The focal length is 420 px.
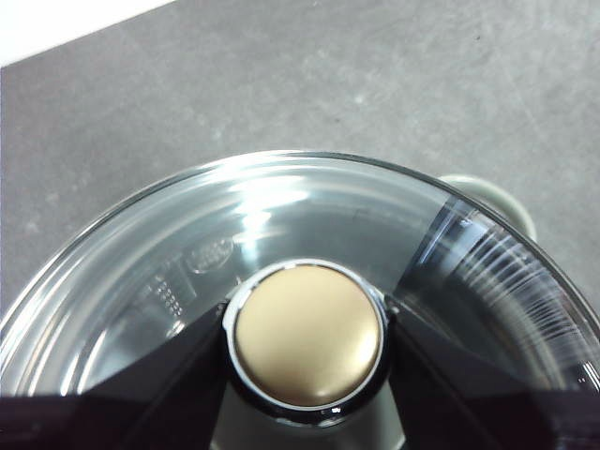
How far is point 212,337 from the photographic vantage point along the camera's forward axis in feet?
0.34

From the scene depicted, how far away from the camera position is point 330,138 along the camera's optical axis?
0.42 metres

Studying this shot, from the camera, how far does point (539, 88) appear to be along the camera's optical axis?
462 millimetres

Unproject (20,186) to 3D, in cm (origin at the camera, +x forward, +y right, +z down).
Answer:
(39.2, -26.3, -3.6)

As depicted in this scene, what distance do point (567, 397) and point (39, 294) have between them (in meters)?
0.18

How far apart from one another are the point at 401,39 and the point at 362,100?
0.378 ft

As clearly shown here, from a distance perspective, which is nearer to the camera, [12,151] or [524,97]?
[12,151]

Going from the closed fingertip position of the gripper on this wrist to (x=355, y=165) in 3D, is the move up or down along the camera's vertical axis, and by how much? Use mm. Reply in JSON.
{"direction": "up", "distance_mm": 56}

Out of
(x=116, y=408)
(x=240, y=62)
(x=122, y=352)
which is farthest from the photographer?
(x=240, y=62)

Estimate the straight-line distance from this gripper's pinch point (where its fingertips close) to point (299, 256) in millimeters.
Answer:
78

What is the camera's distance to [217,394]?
0.11 m

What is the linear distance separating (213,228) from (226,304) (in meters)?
0.09

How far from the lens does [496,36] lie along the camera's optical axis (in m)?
0.51

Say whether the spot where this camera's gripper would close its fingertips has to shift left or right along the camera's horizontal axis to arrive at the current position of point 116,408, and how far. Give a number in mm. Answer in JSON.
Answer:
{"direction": "left", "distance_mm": 29}

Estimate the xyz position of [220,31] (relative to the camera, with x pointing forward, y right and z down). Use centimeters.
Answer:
(51.1, -10.3, -23.2)

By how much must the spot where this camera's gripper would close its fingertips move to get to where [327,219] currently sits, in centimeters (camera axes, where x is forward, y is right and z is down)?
(7.5, 1.0, -3.0)

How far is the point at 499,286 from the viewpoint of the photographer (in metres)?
0.20

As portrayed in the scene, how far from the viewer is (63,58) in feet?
1.59

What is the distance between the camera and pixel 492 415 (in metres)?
0.07

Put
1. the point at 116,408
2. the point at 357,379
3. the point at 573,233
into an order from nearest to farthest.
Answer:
the point at 116,408
the point at 357,379
the point at 573,233

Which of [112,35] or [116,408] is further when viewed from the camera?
[112,35]

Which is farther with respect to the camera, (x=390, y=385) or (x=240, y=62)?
(x=240, y=62)

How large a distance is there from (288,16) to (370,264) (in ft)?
1.40

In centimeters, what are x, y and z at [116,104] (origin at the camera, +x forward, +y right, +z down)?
(44.5, -19.8, -12.6)

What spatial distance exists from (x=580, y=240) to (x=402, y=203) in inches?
9.80

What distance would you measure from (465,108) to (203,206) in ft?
1.13

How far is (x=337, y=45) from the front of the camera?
1.636 ft
